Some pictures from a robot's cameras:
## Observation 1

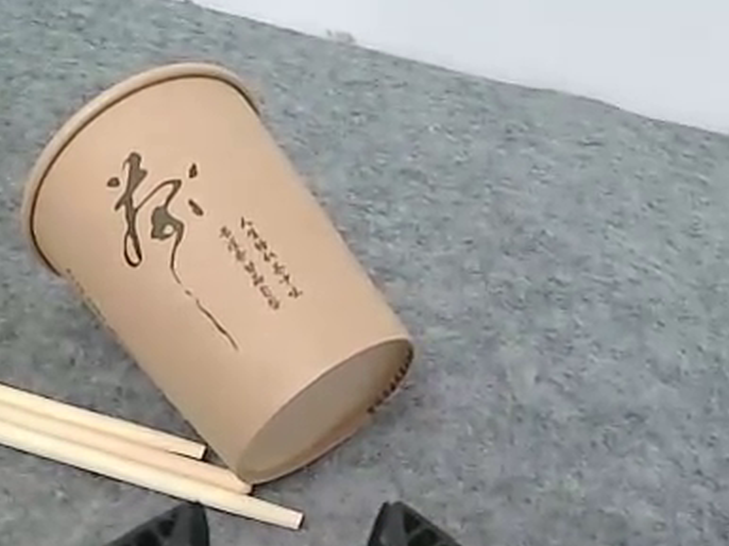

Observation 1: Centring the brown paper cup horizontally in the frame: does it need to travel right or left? Right.
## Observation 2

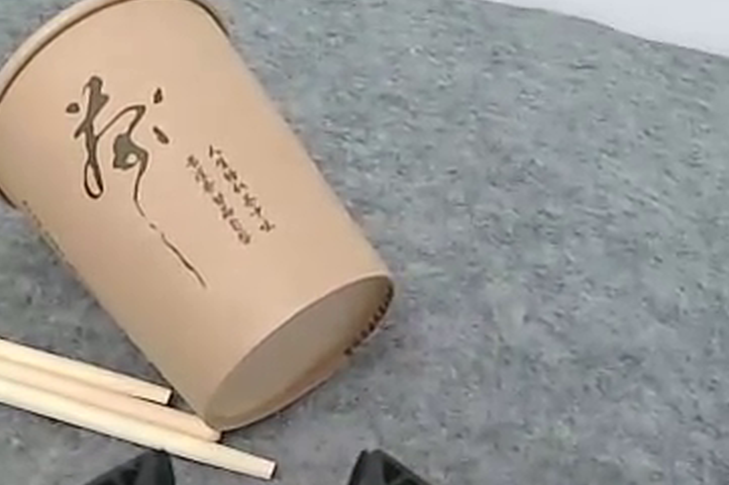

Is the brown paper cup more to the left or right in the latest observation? Left.
